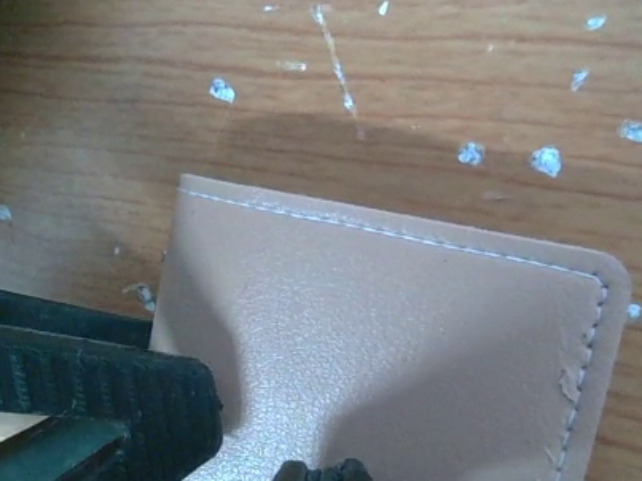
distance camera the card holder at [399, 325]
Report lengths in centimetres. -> 9.3 cm
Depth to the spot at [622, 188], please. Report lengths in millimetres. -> 97 mm
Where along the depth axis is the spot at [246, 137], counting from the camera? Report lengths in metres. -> 0.125 m
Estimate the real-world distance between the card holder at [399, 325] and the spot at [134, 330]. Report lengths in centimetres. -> 5.9 cm
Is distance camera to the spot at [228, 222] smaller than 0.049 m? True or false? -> False
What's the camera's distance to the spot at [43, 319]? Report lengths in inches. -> 4.6 in
